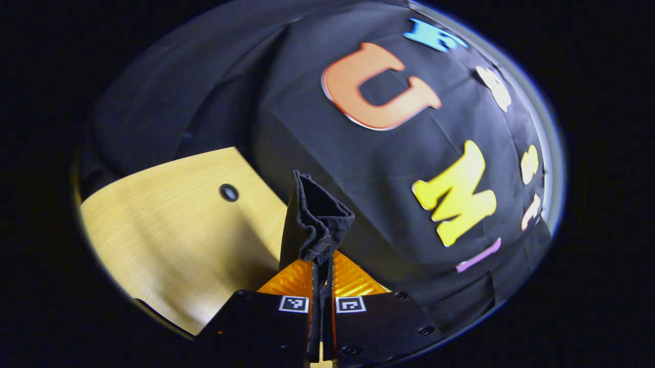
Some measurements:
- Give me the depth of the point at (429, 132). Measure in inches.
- The camera is 15.4 inches from the point at (429, 132).
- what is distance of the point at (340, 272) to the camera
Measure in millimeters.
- Looks like 100 millimeters.
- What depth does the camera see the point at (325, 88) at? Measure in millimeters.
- Estimated at 391 millimeters.
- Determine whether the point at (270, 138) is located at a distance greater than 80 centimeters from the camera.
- no
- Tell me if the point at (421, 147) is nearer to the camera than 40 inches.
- yes
